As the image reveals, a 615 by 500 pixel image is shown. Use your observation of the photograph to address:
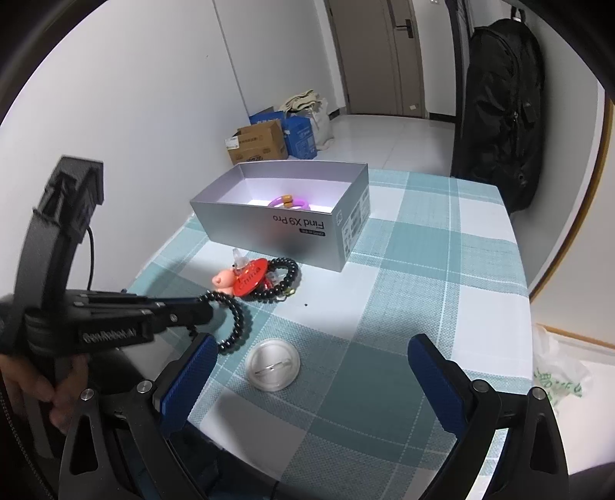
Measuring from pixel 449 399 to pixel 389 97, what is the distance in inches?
101.44

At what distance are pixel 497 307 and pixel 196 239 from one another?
35.0 cm

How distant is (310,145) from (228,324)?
1398mm

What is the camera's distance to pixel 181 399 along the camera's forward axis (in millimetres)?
65

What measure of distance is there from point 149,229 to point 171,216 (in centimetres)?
13.1

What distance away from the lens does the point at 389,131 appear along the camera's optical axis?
161.3 cm

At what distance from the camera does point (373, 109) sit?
79.03 inches

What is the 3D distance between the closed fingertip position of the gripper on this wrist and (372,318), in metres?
0.062

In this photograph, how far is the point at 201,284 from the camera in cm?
23.5

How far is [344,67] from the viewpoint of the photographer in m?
1.756

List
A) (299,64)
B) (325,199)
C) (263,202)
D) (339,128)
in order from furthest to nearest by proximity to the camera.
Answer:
(339,128) → (299,64) → (263,202) → (325,199)

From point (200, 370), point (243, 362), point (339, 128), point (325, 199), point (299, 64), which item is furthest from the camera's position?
point (339, 128)

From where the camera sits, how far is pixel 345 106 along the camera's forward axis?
210.1 centimetres

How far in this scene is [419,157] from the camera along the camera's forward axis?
1236mm

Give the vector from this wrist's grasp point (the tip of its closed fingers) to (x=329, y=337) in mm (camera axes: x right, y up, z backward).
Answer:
(11, -15, -41)

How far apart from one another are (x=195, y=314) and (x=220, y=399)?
0.067 m

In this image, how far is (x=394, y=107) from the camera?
1886mm

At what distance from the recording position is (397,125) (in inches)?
66.79

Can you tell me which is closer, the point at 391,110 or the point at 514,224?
the point at 514,224

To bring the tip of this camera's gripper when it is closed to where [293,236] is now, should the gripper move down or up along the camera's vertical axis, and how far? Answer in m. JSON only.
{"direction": "up", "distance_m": 0.063}

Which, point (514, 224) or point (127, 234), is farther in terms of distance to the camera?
point (127, 234)

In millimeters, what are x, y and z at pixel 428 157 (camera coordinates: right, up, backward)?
(701, 673, -1224)

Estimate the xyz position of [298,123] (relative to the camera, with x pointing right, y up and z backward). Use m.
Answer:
(-0.088, 0.823, -1.182)

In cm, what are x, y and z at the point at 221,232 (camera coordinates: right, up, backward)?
(-10.7, 4.0, -25.7)

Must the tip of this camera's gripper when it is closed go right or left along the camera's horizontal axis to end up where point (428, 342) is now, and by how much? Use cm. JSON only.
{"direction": "right", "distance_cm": 4.9}

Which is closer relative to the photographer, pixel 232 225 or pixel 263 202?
pixel 232 225

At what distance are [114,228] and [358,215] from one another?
0.980 meters
